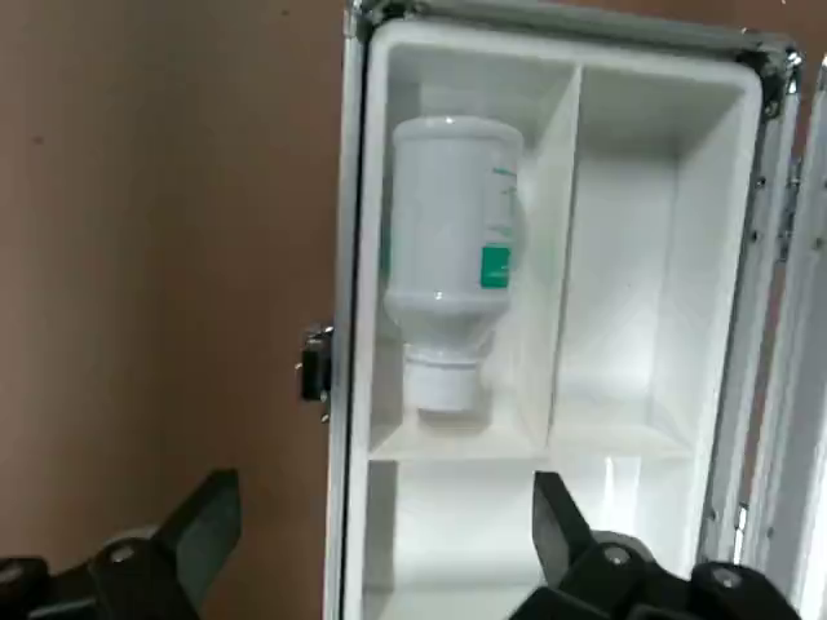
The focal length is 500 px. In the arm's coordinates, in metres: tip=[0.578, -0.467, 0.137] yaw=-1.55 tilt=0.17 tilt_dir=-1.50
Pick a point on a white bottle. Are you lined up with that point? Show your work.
White bottle: pixel (455, 162)
Spot straight below the gripper: (383, 453)
Error right in the picture ≈ 0.024 m
Error up in the picture ≈ 0.099 m
Picture right, in the arm's axes = (cos(yaw), sin(yaw)) = (cos(-1.55), sin(-1.55)) = (0.021, -1.000)
Picture up, in the arm's axes = (-sin(yaw), cos(yaw)) = (1.000, 0.021)
Move = error right × picture right + error up × picture up = 0.024 × (0.021, -1.000) + 0.099 × (1.000, 0.021) = (0.100, -0.022) m
Goal = tip + move = (0.578, -0.467) + (0.100, -0.022) = (0.678, -0.489) m
Distance to move = √(0.100² + (-0.022)²) = 0.102 m
Lined up (within 0.02 m)? 0.102 ≥ 0.02, so no
